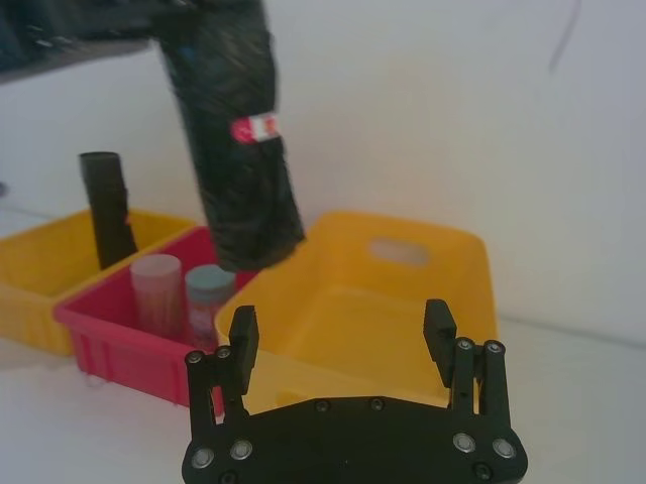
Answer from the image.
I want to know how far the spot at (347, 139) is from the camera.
506 millimetres.
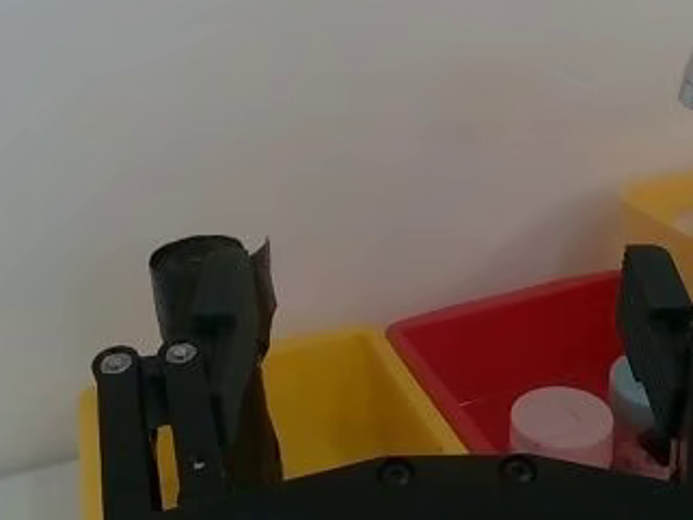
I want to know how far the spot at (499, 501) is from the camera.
117 millimetres.
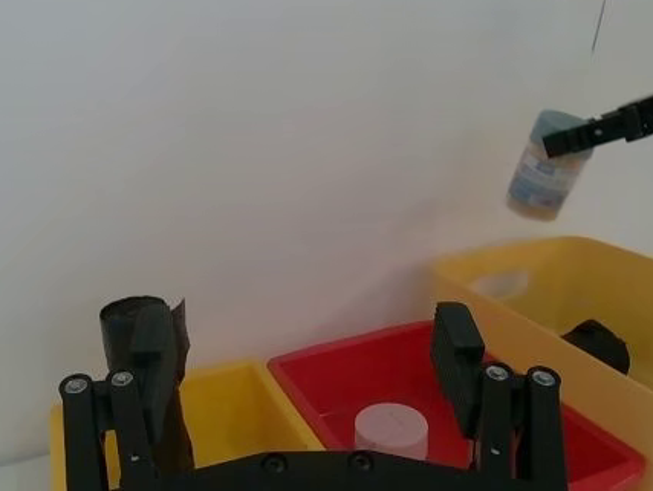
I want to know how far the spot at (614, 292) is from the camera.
641 millimetres.
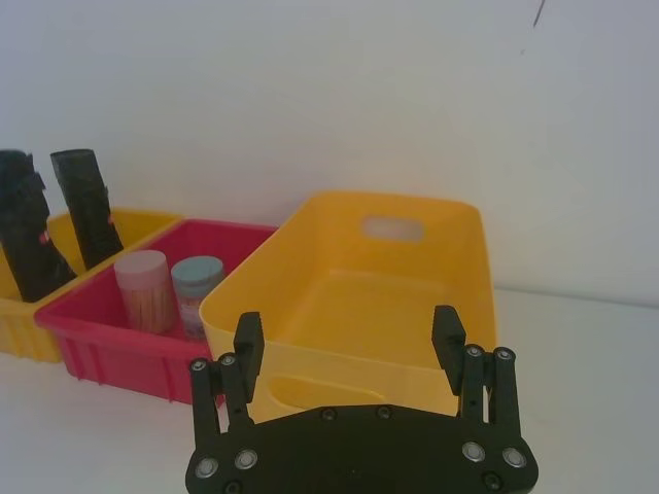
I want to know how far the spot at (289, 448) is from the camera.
106 millimetres.
